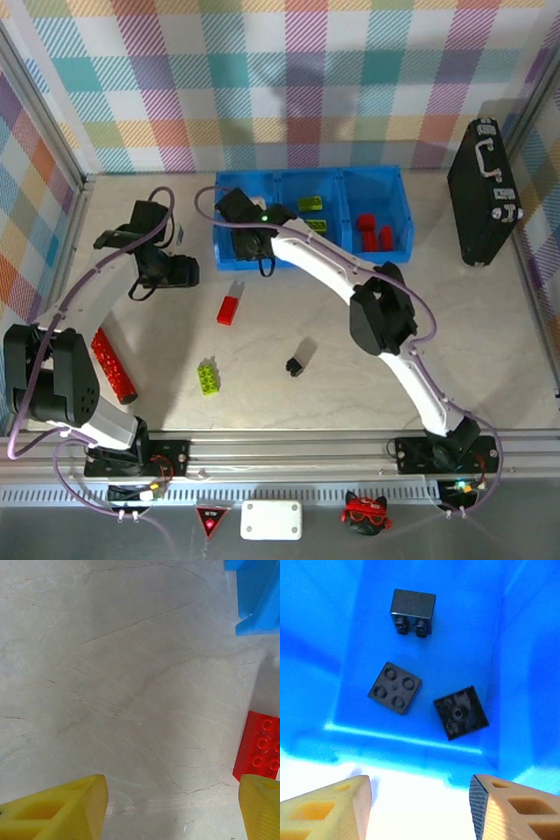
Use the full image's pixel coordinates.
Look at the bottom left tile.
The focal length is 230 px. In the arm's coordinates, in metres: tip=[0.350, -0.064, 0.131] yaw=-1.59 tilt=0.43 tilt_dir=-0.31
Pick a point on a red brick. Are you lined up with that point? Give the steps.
Red brick: pixel (262, 746)
Going straight down, the gripper lands at: (155, 735)
Gap right in the image ≈ 0.088 m
Gap up in the image ≈ -0.007 m
Image right, in the arm's axes = (cos(yaw), sin(yaw)) = (cos(-1.59), sin(-1.59)) = (-0.019, -1.000)
Image up, in the arm's axes = (-sin(yaw), cos(yaw)) = (1.000, -0.019)
Move = gap right × image right + gap up × image up = 0.088 × (-0.019, -1.000) + (-0.007) × (1.000, -0.019) = (-0.009, -0.088) m
Target = tip + move = (0.350, -0.064) + (-0.009, -0.088) = (0.341, -0.152) m
Length of the move = √((-0.009)² + (-0.088)²) = 0.088 m
Lined up (within 0.02 m)? 0.088 ≥ 0.02, so no
